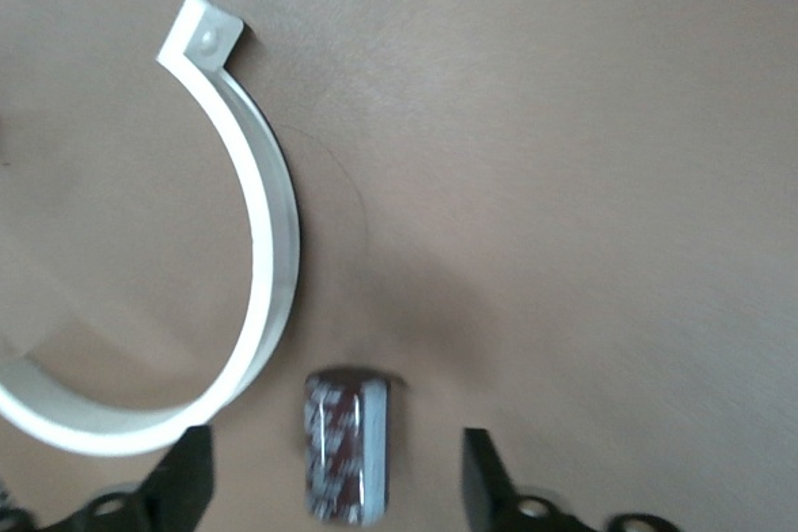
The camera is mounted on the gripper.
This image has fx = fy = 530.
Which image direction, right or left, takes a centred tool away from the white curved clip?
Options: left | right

right

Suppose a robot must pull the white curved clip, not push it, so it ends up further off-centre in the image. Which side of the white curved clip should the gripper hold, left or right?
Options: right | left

left

